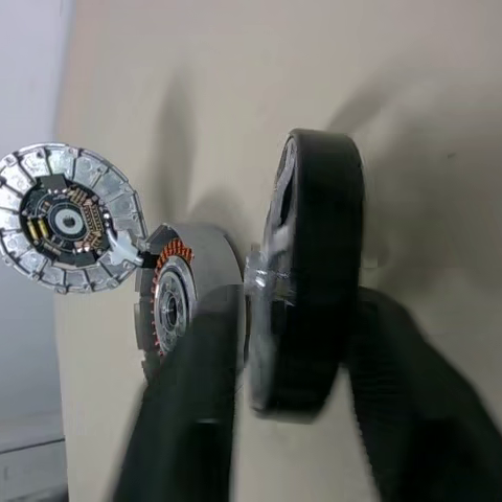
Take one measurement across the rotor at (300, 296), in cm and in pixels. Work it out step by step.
True span ~ 6.0 cm
Endpoints: (289, 417), (316, 131)
Span in the image = sqrt((316 - 289)**2 + (417 - 131)**2) = 287 px
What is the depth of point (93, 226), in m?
0.240
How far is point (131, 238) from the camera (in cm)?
24.1
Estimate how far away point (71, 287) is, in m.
0.250
